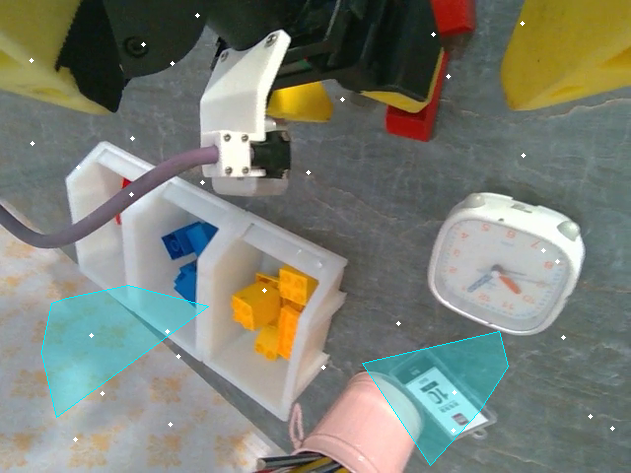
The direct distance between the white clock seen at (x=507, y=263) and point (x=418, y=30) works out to 16.6 cm.
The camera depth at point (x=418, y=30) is 19.1 cm.
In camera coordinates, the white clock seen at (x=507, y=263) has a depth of 26.9 cm.
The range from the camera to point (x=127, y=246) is 44.2 cm.
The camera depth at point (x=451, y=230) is 27.5 cm.
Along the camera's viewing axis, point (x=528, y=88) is 8.5 cm out.
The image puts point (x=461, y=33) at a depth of 26.6 cm.
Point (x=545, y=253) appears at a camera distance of 25.2 cm.
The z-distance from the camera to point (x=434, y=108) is 28.4 cm.
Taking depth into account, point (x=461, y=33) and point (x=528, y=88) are 21.6 cm apart.
